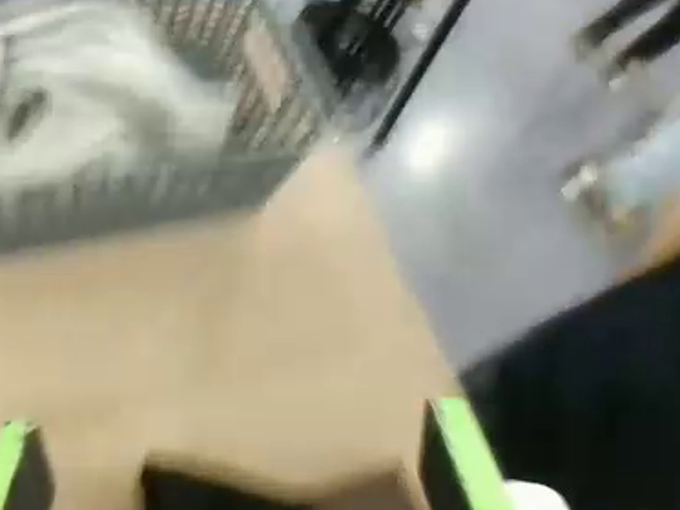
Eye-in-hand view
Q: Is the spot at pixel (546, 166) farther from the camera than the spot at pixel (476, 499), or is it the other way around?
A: The spot at pixel (546, 166)
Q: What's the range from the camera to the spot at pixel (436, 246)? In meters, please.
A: 1.80 m
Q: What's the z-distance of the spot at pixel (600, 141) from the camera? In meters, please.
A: 2.39 m
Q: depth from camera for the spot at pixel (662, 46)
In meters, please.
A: 2.48 m
